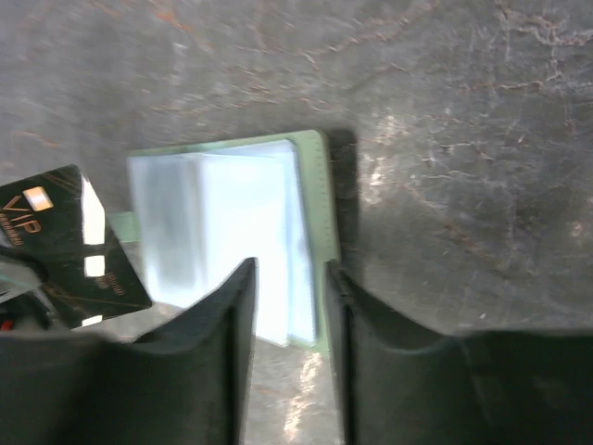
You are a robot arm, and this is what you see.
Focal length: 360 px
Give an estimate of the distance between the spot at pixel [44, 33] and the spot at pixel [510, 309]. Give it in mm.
350 mm
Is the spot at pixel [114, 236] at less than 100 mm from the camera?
no
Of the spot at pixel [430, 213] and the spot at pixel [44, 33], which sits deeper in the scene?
the spot at pixel [44, 33]
